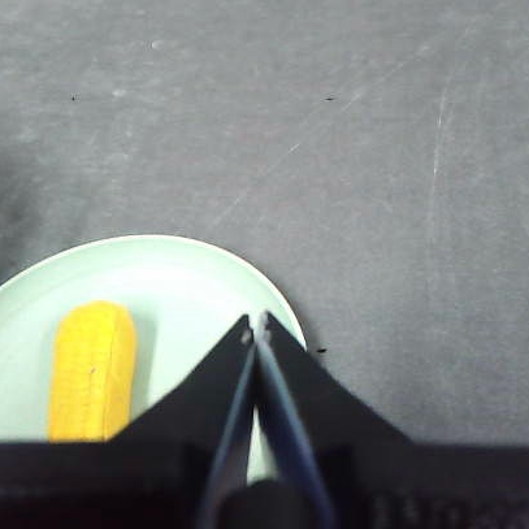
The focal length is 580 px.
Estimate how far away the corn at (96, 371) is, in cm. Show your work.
True size ≈ 3.9 cm
Endpoints: (54, 367), (133, 376)
Apparent size = √((133 − 54)² + (376 − 367)²) = 80 px
Distance from the camera = focal length × true size / apparent size = 580 × 3.9 / 80 = 28.3 cm
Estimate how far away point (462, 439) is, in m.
0.295
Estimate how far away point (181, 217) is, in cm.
41.7
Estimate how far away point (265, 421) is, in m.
0.111
